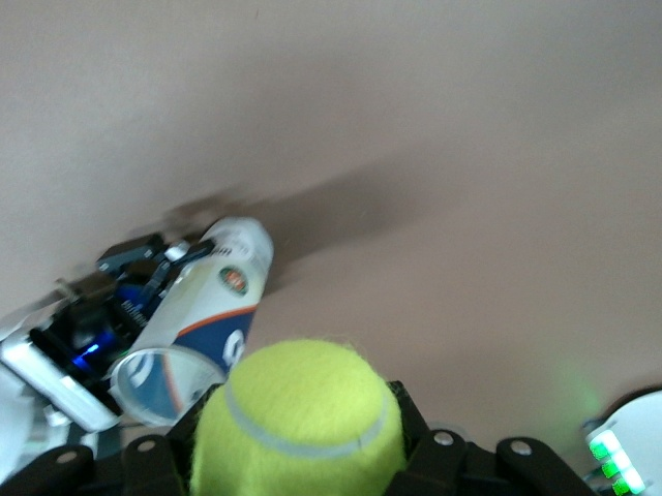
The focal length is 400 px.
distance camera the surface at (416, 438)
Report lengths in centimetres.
11.5 cm
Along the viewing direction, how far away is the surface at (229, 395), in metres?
0.121 m
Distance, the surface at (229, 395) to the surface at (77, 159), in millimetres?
372 mm
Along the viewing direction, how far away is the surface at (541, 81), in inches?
13.4 in
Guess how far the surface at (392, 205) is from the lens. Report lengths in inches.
16.1 in
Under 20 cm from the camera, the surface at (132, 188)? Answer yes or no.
no
